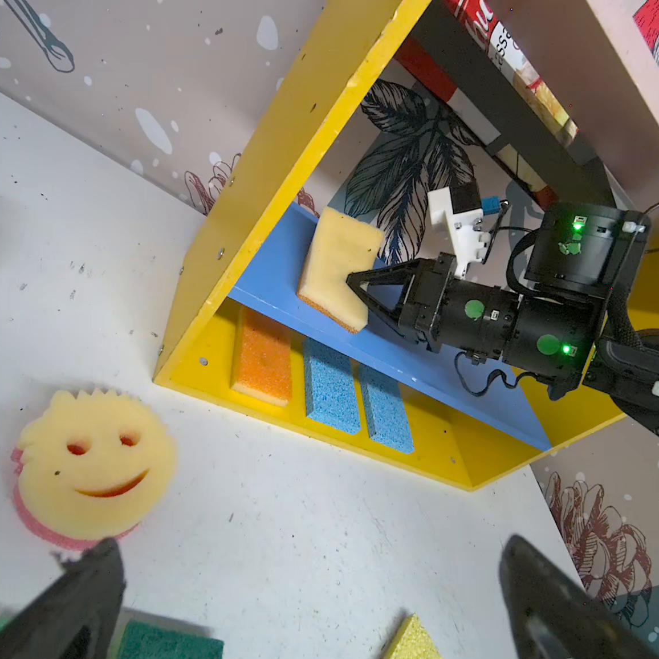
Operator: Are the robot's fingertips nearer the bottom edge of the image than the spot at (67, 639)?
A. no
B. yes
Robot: A
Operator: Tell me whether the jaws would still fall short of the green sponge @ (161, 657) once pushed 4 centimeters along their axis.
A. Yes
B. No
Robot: A
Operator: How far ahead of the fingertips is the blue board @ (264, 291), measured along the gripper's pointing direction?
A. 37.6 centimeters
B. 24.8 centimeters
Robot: B
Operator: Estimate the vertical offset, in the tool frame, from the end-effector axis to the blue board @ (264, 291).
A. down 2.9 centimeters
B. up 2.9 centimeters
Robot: A
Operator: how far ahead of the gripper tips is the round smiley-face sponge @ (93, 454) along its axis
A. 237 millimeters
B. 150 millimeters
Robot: B
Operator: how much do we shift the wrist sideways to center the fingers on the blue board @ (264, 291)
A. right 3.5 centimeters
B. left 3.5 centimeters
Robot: B
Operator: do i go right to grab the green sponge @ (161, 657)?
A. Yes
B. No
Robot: B
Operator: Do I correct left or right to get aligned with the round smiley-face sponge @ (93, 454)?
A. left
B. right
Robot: A
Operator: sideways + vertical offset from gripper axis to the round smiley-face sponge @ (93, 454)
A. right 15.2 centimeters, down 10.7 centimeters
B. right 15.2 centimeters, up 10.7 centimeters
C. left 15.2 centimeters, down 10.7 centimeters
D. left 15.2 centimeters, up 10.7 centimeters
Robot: C
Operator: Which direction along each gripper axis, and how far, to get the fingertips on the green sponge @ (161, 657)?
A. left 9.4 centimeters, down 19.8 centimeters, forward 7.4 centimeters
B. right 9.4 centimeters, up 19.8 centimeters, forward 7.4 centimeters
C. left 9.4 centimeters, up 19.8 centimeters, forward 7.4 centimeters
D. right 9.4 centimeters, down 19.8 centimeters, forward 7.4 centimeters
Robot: A
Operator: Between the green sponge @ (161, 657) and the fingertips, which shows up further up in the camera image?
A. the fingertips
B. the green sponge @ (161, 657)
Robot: A
